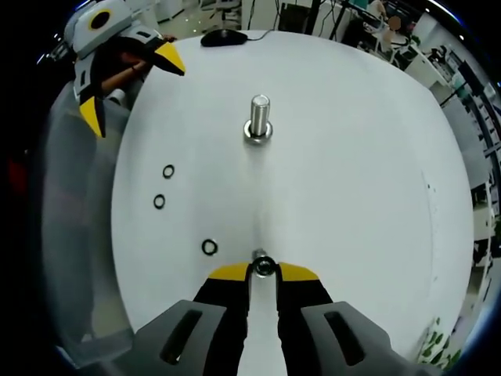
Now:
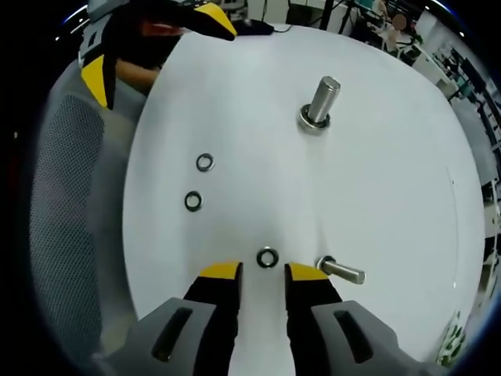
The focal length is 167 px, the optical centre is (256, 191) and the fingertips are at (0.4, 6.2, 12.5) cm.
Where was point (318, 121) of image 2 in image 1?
[259, 134]
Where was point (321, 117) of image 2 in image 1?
[261, 130]
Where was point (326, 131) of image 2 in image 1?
[271, 141]
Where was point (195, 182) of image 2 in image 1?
[161, 187]
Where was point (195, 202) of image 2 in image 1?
[160, 202]
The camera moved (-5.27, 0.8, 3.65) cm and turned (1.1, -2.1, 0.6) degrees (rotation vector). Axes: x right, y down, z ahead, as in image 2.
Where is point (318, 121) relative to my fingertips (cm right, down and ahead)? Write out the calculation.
Match in image 1: (259, 134)
Lens distortion: too large to triangulate
Estimated depth: about 14.9 cm
Right of the camera: about 6.3 cm
Down from the camera: about -7.1 cm
Offset = (right, down, depth) - fingertips = (6.3, -7.1, 14.9) - (0.4, 6.2, 12.5) = (5.9, -13.3, 2.4) cm
Between the fingers? no
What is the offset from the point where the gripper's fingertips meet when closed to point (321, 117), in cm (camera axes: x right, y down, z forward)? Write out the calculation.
Match in image 1: (261, 130)
Lens distortion: too large to triangulate
Estimated depth: about 14.3 cm
Right of the camera: about 6.4 cm
Down from the camera: about -7.3 cm
Offset = (right, down, depth) - fingertips = (6.4, -7.3, 14.3) - (0.4, 6.2, 12.5) = (6.0, -13.5, 1.8) cm
Between the fingers? no
